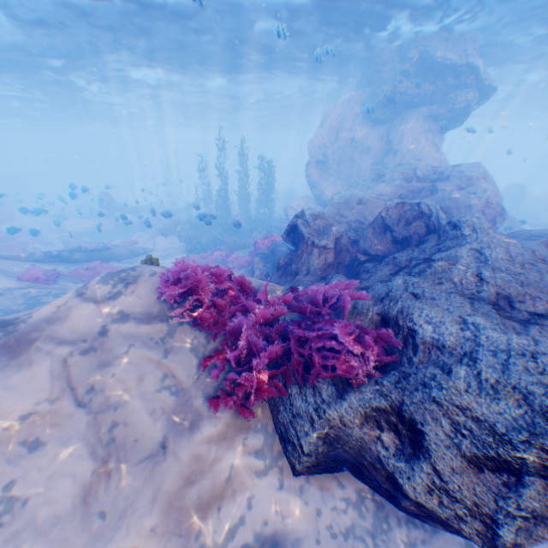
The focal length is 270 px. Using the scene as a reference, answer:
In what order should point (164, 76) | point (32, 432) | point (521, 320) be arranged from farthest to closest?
point (164, 76) → point (521, 320) → point (32, 432)

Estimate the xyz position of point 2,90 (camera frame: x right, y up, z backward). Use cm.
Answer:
(-2533, 1717, -2561)

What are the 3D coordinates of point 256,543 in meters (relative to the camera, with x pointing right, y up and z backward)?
(-0.19, -2.95, -3.00)

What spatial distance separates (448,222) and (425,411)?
5365mm

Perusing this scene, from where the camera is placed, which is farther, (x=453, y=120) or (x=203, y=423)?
(x=453, y=120)

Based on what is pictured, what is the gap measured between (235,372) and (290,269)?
13.6ft

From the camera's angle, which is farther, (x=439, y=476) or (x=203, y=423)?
(x=203, y=423)

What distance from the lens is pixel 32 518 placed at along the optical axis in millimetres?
2682

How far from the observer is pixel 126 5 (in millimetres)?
13203

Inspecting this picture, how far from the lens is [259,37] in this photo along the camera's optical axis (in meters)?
16.3

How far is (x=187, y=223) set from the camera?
24422mm

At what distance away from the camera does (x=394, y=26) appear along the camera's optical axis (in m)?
15.4

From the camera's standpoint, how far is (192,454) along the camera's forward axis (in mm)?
3449

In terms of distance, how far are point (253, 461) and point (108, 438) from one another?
5.89 ft

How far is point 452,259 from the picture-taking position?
5.08m

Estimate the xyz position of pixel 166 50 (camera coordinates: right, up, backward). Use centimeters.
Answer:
(-700, 1459, -1786)

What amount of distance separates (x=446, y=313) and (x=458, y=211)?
887 cm

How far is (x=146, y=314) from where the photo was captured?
14.2 ft

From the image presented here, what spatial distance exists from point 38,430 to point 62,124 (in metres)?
55.1

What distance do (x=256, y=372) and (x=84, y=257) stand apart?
15964mm

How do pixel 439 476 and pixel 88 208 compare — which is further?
pixel 88 208

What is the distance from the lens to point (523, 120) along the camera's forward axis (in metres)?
42.6

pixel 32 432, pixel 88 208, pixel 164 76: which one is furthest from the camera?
pixel 88 208
